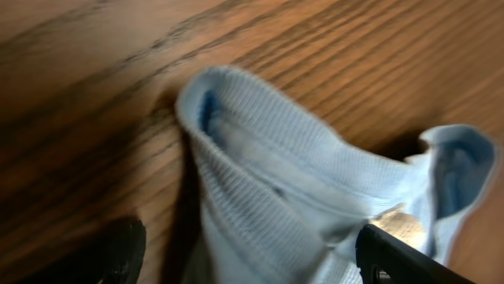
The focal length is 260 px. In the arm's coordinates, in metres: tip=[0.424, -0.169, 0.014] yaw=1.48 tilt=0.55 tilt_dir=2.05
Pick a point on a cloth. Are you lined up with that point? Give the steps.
Cloth: pixel (296, 188)
Spot straight below the gripper: (242, 225)
Error right in the image ≈ 0.026 m
Error up in the image ≈ 0.011 m
Image right, in the arm's axes = (cos(yaw), sin(yaw)) = (cos(1.48), sin(1.48)) = (0.091, 0.996)
Image up, in the arm's axes = (-sin(yaw), cos(yaw)) = (-0.996, 0.091)
Move = error right * image right + error up * image up = 0.026 * (0.091, 0.996) + 0.011 * (-0.996, 0.091) = (-0.009, 0.027) m
Target = tip + move = (0.424, -0.169) + (-0.009, 0.027) = (0.415, -0.142) m
Distance to move = sqrt((-0.009)^2 + 0.027^2) = 0.028 m
Lined up (within 0.02 m)? 0.028 >= 0.02, so no
